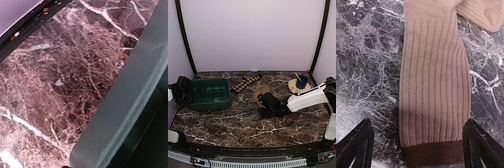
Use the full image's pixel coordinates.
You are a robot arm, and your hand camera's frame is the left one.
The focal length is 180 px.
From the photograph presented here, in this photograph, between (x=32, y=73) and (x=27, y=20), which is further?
(x=27, y=20)

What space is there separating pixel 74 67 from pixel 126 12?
0.325 feet

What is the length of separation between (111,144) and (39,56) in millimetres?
151

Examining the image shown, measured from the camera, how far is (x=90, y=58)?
0.662 ft

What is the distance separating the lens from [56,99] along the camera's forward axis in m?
0.192

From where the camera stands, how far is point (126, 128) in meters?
0.070

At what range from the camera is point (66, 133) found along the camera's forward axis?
0.189 m

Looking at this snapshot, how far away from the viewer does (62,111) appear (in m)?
0.191

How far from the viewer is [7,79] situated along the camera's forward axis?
190mm

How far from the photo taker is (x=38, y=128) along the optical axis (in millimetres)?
187

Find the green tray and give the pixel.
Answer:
(149, 67)

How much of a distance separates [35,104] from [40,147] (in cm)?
4.8

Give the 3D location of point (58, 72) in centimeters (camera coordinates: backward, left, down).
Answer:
(-19.6, 2.8, -1.3)

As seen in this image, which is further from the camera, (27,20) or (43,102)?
(27,20)

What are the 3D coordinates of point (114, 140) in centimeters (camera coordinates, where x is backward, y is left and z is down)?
(-7.0, -1.3, 2.3)

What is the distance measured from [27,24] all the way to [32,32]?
37mm

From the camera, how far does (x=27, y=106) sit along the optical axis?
0.618 feet

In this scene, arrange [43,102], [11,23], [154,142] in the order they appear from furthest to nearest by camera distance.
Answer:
[11,23], [43,102], [154,142]
